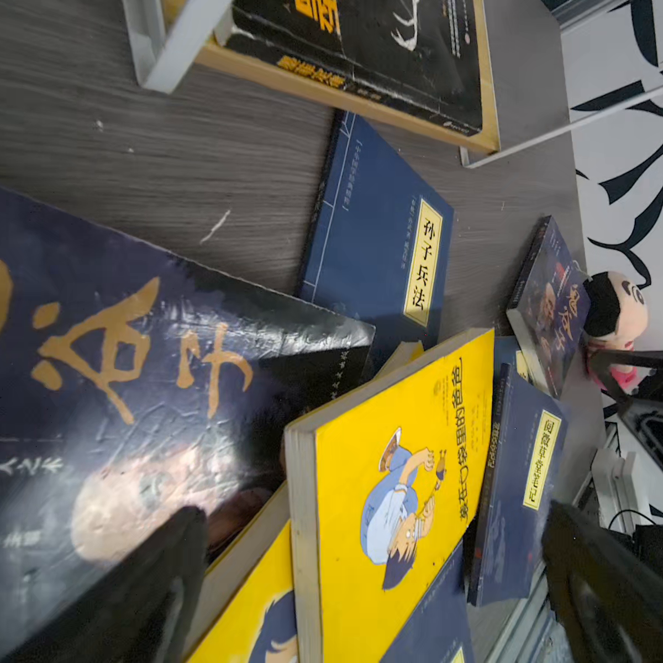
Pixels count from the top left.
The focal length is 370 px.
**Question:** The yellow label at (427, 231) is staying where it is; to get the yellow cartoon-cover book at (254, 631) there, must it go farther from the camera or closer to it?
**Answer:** farther

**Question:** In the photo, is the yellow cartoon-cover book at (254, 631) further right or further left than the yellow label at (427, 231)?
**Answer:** left

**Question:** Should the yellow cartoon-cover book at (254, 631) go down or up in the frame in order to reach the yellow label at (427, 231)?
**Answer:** up

